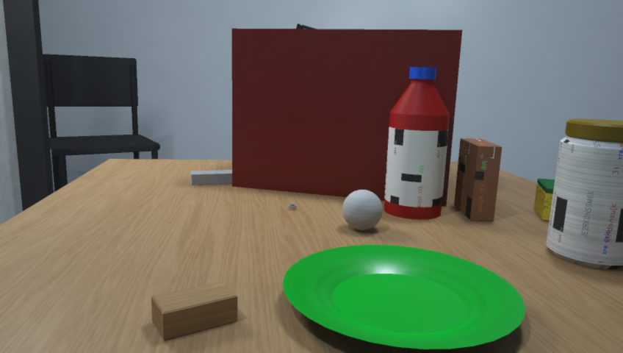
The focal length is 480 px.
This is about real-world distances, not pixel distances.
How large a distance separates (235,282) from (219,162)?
0.54 m

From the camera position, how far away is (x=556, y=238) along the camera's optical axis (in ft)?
1.44

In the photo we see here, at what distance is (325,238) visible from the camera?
47.7cm

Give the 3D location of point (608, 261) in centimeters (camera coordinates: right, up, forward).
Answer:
(25.8, -7.4, 41.3)

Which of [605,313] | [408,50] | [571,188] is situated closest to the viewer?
[605,313]

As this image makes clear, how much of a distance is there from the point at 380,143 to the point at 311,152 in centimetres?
9.5

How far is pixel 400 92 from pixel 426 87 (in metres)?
0.07

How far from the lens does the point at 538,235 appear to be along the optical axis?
0.51m

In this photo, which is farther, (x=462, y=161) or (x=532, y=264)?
(x=462, y=161)

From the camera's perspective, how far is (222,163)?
867 mm

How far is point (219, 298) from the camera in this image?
0.30 meters

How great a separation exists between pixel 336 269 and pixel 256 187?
0.33 m

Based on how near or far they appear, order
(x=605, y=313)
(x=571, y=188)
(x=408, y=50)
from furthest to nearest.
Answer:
(x=408, y=50) > (x=571, y=188) > (x=605, y=313)

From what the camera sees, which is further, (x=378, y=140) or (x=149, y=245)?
(x=378, y=140)

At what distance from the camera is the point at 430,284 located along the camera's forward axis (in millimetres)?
367

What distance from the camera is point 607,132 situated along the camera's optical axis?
0.40 metres

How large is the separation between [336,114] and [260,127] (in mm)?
110

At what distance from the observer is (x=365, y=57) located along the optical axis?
60.7 centimetres

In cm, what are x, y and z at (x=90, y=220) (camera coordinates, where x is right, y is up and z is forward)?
(-23.8, -4.7, 51.2)

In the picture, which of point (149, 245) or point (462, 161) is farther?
point (462, 161)

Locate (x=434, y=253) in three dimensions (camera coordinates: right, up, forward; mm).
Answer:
(104, -65, 402)

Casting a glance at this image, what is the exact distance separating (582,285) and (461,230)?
148 millimetres

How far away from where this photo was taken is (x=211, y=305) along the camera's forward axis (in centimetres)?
29.7
